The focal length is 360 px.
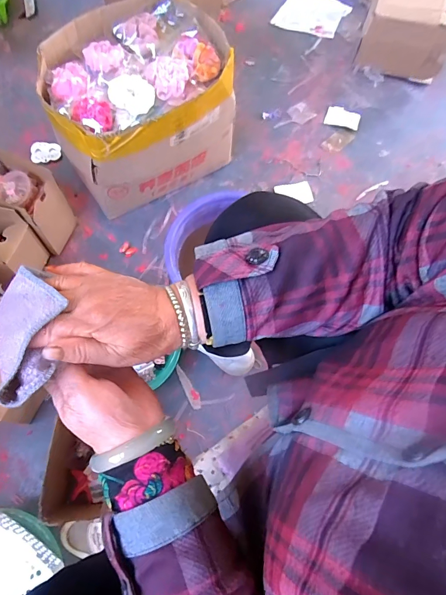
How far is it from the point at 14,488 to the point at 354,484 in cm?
72.7

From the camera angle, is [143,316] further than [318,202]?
No

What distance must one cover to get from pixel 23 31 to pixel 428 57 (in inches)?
48.47

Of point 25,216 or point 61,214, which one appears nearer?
point 25,216

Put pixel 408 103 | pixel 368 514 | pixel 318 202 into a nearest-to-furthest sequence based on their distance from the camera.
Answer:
1. pixel 368 514
2. pixel 318 202
3. pixel 408 103

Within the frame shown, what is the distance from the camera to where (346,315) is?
335mm

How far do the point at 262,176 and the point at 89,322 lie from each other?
2.836ft

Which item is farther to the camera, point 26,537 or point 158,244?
point 158,244

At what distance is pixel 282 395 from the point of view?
0.355 m

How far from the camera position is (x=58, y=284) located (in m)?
0.282

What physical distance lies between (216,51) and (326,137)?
0.417 meters

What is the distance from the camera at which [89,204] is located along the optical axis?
945 mm

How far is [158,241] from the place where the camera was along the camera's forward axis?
897 mm

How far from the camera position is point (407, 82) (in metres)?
1.185

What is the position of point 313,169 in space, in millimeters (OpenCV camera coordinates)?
(219, -323, 1029)

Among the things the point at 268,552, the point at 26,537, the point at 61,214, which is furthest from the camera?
the point at 61,214

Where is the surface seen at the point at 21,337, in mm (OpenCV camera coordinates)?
(-156, 32, 250)

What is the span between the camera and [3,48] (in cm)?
113.7

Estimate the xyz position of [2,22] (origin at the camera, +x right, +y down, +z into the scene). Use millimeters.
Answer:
(-750, -909, 1178)

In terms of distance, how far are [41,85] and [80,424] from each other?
0.777 m

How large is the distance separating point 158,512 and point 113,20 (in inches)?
38.71

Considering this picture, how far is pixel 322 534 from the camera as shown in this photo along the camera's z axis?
7.67 inches

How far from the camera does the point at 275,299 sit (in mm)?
306
